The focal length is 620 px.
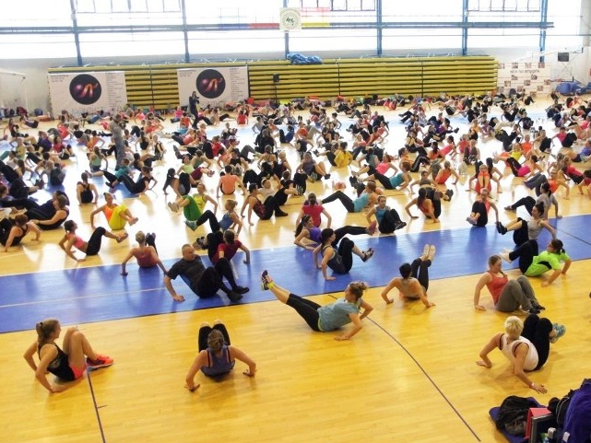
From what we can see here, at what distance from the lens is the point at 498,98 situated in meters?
39.5

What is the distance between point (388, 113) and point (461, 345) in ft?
91.6

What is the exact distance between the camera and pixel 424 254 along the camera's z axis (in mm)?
10477

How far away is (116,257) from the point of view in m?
13.2

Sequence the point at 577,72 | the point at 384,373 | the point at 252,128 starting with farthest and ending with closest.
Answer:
the point at 577,72
the point at 252,128
the point at 384,373

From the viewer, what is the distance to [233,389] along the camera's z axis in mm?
7970

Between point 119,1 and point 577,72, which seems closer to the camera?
point 119,1

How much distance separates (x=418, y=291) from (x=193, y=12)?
32824 millimetres

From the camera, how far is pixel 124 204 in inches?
624

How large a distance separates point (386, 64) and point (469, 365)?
34.8 meters

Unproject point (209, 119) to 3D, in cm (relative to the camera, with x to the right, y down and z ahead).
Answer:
(-445, -533, 3237)

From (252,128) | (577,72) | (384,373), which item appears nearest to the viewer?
(384,373)

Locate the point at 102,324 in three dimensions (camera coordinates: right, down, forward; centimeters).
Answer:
(-307, 165, 1002)

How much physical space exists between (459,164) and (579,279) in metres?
10.3

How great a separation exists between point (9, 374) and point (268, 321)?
146 inches

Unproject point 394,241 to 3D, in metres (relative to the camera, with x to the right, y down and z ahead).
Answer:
(2.17, 0.45, 13.40)

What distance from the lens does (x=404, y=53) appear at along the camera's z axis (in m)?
42.5

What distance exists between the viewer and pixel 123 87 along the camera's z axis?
36855 mm

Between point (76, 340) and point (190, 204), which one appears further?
point (190, 204)

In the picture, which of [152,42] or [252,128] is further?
[152,42]

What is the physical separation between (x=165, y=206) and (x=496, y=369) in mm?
11169

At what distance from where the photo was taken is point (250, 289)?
1117cm

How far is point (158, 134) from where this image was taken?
90.3ft
